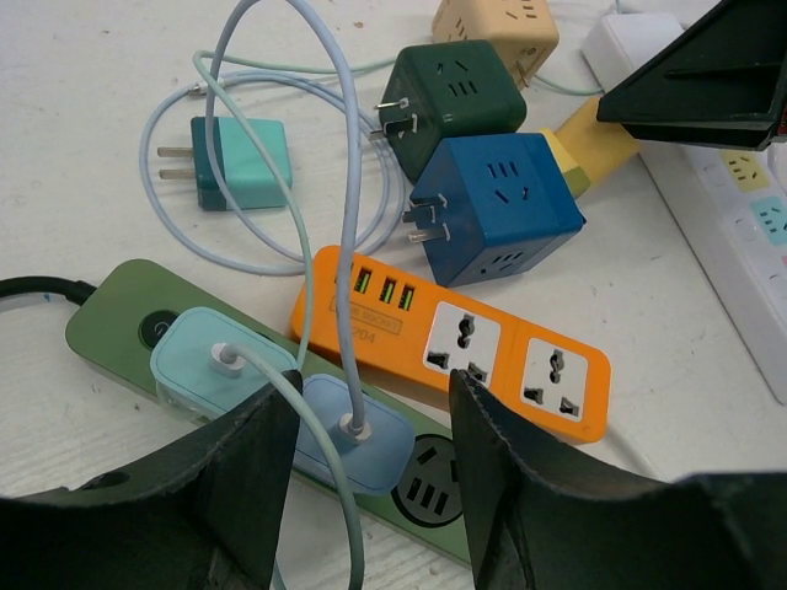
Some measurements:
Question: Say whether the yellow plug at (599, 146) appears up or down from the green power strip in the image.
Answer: up

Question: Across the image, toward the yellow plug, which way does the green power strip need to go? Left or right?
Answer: right

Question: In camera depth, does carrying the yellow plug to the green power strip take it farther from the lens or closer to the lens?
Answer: closer

